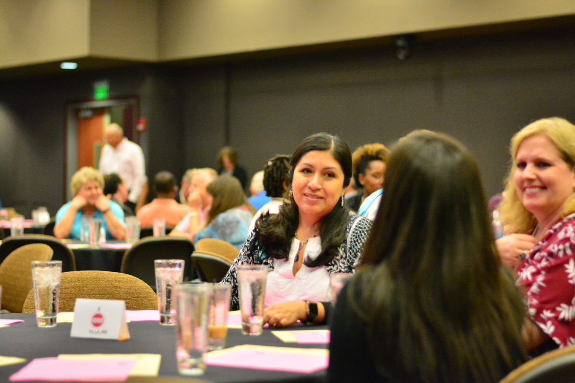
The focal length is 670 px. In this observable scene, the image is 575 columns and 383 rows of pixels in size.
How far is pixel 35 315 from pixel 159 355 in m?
0.80

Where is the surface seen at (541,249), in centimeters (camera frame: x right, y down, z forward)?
(74, 17, 196)

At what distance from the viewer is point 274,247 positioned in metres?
2.48

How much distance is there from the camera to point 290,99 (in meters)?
9.44

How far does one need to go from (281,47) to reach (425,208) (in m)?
7.76

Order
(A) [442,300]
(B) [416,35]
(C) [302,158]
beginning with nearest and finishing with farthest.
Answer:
(A) [442,300]
(C) [302,158]
(B) [416,35]

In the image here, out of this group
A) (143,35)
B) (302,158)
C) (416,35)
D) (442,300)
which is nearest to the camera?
(442,300)

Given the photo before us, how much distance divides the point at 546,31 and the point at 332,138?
5.87 meters

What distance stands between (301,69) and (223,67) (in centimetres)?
138

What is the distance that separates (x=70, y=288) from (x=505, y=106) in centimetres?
656

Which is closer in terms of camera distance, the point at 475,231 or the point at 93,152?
the point at 475,231

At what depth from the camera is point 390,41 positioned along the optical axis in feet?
27.3

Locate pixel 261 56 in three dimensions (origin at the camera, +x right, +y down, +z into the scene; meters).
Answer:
(-0.37, -1.91, 9.48)

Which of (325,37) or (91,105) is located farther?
(91,105)

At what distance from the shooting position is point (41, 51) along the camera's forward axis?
10125mm

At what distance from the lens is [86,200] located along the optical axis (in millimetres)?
5684

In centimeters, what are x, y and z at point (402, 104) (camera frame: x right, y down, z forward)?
(146, -110, 851)

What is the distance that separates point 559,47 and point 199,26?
4.78 metres

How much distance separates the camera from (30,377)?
129cm

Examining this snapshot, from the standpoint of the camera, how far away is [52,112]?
11734mm

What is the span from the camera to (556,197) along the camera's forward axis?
2072 millimetres

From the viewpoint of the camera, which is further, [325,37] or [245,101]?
[245,101]

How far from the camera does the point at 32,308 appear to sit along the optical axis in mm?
2322
